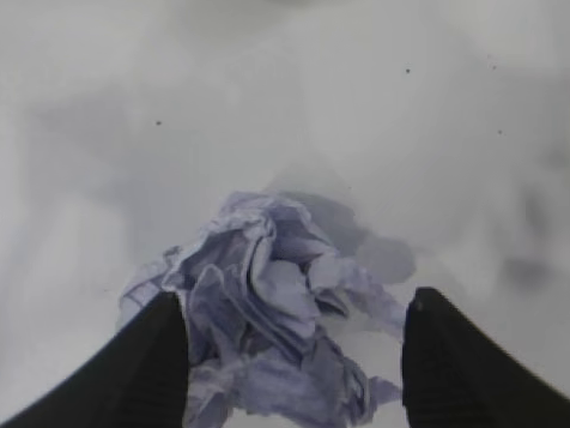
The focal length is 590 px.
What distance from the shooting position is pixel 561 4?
0.174m

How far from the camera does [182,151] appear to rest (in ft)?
0.547

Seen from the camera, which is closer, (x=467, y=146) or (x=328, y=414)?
(x=328, y=414)

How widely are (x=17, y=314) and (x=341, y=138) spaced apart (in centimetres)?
10.3

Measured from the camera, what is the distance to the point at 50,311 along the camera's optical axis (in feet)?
0.545

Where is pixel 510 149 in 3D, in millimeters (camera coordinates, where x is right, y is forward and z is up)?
(68, 175, 19)

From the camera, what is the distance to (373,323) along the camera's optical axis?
17.4cm

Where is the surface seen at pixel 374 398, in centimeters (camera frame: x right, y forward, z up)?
(2.2, 14.6, -4.5)

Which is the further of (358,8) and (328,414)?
(358,8)

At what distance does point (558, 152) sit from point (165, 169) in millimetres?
117

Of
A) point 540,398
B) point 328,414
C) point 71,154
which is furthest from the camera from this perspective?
point 71,154

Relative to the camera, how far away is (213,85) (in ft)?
0.546

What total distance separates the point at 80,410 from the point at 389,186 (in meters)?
0.115

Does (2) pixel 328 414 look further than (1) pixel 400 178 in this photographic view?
No

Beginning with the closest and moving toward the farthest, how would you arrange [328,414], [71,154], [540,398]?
[540,398] < [328,414] < [71,154]

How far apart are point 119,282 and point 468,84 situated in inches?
4.59

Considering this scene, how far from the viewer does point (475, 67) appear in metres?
0.173

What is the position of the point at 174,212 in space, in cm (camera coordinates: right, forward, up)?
(-3.1, 16.8, 0.0)

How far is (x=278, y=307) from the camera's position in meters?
0.128

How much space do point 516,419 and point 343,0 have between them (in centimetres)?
12.9

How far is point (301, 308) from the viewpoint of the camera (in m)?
0.128

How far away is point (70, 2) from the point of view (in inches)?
6.37

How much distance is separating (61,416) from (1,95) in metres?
0.114
